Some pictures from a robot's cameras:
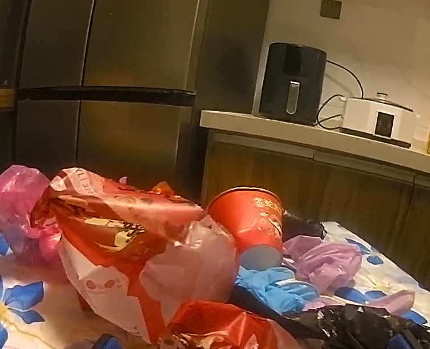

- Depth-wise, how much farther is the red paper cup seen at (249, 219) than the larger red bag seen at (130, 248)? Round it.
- 7 in
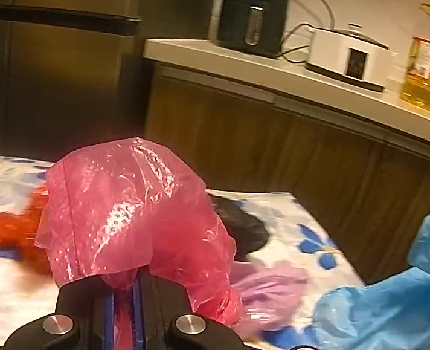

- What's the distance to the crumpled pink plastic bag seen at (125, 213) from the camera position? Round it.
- 4 in
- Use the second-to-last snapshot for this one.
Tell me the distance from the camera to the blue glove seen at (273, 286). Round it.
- 11 in
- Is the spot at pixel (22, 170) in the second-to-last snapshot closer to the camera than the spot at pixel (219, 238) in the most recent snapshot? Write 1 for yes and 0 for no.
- 0
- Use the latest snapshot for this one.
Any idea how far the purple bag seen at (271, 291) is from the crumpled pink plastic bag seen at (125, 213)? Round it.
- 9 in
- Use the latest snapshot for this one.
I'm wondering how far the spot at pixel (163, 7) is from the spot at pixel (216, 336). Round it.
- 39 in
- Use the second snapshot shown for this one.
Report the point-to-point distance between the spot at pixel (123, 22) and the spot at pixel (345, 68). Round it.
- 25 in
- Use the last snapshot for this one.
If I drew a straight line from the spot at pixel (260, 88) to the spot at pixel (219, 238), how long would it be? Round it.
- 31 in
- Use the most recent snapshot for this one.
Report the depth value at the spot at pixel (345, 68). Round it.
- 39 in
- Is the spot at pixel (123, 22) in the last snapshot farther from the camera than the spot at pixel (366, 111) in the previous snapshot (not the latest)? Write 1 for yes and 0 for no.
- 0
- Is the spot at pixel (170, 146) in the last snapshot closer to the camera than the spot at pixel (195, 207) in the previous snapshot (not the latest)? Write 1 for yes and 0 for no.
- 0
